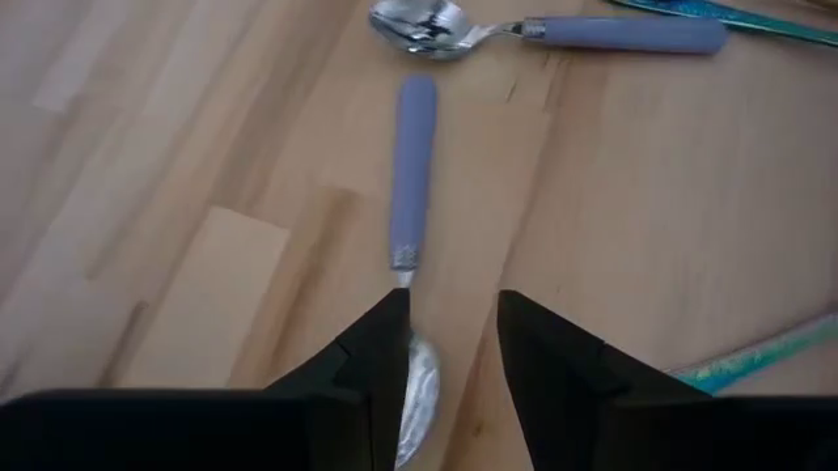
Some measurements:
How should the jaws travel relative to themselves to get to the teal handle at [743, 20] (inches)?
right 5.7 in / up 3.4 in / forward 5.1 in
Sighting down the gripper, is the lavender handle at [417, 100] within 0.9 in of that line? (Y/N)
N
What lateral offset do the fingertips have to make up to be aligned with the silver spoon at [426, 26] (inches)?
left 0.3 in
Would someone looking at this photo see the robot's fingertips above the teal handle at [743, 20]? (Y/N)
N
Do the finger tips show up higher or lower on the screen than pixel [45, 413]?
higher
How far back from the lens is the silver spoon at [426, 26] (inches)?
7.6 in
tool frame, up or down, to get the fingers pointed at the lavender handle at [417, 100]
up
